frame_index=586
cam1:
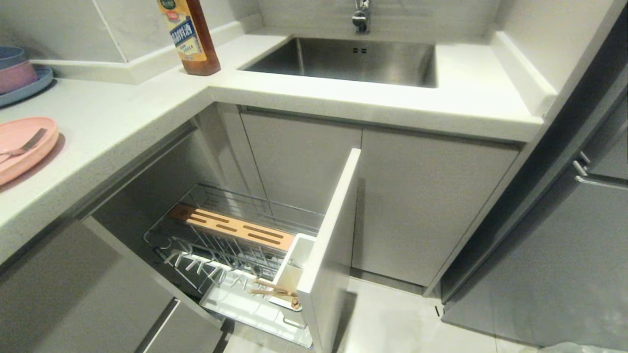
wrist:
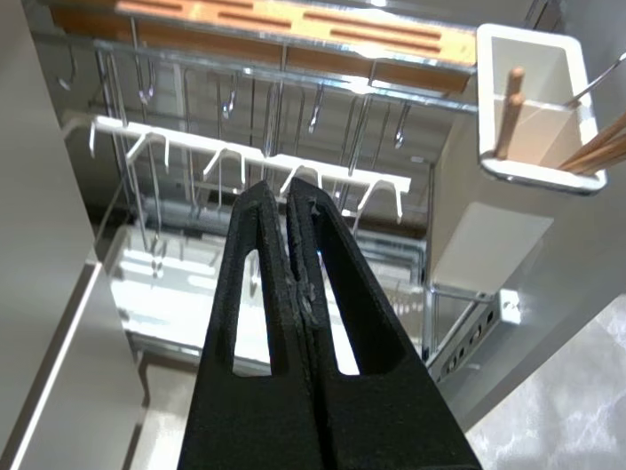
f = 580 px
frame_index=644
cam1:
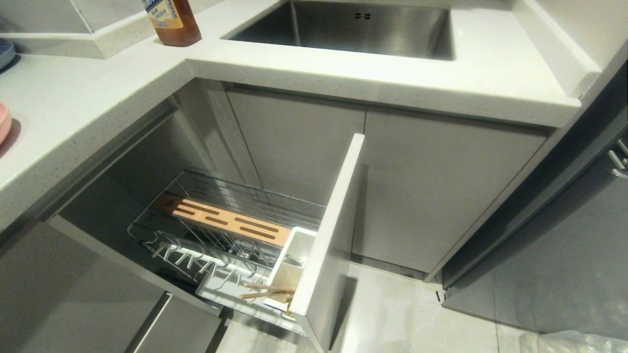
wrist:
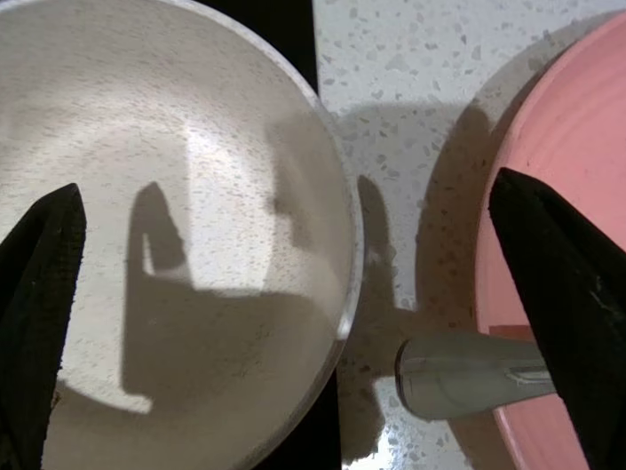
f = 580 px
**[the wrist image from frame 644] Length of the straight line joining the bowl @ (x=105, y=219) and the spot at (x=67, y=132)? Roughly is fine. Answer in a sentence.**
Between the bowl @ (x=105, y=219) and the spot at (x=67, y=132), the distance is 0.03 m.

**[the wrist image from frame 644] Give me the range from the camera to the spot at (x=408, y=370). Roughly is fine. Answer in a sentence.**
The z-distance from the camera to the spot at (x=408, y=370) is 0.14 m.

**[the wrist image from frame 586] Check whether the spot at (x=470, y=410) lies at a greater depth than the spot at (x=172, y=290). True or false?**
false

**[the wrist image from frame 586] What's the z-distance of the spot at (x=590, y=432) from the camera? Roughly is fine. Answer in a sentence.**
The estimated depth of the spot at (x=590, y=432) from the camera is 0.98 m.

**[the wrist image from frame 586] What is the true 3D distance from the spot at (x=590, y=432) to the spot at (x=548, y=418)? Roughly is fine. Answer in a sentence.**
A straight line from the spot at (x=590, y=432) to the spot at (x=548, y=418) would be 0.07 m long.

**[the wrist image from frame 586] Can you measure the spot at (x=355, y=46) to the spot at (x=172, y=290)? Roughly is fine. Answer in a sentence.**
As the crow flies, the spot at (x=355, y=46) to the spot at (x=172, y=290) is 0.48 m.

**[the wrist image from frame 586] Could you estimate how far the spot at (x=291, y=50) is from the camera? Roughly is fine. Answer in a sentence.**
The camera sees the spot at (x=291, y=50) at a depth of 0.50 m.

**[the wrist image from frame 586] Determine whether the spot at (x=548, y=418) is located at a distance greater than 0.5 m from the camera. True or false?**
true

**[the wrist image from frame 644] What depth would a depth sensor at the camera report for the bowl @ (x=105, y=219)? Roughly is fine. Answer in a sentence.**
The bowl @ (x=105, y=219) lies at roughly 0.17 m from the camera.

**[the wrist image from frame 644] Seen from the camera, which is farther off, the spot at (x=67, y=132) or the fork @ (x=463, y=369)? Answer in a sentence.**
As for the spot at (x=67, y=132) and the fork @ (x=463, y=369), the farther away is the spot at (x=67, y=132).

